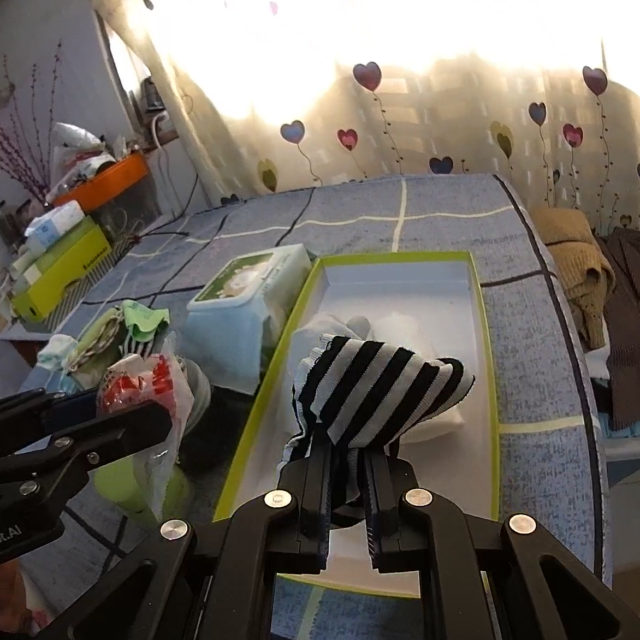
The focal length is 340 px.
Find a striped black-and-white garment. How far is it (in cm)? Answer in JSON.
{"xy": [365, 392], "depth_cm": 10.3}
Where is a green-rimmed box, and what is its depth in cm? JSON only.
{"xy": [435, 288], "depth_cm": 31.4}
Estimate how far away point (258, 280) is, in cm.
26.7
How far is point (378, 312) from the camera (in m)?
0.308
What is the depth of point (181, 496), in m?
0.197
